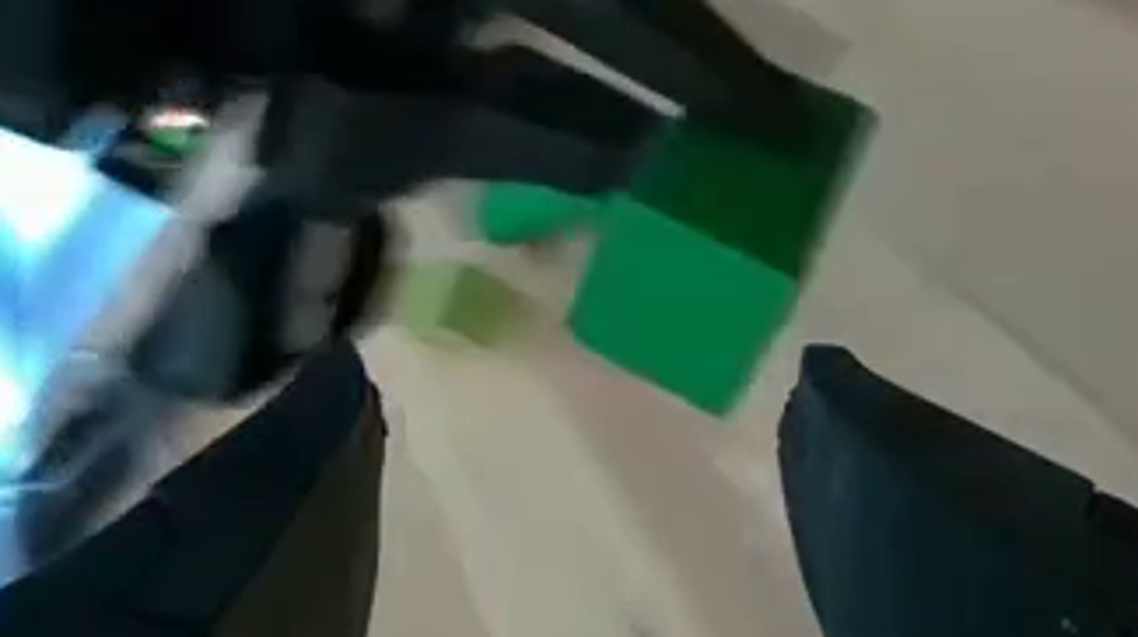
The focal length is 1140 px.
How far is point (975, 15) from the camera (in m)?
0.37
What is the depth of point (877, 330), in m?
0.35
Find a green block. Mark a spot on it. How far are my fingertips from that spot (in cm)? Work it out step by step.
Where the fingertips would meet: at (578, 409), depth ~ 11.0 cm
Green block: at (716, 222), depth ~ 16.8 cm
Forward = object depth - fingertip depth = 16.8 - 11.0 = 5.8 cm
Right of the fingertips ~ 2.6 cm
Down from the fingertips ~ -1.7 cm
Total distance = sqrt(forward**2 + right**2 + down**2) = sqrt(5.8**2 + 2.6**2 + (-1.7)**2) = 6.6 cm
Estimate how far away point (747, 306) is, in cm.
16.6
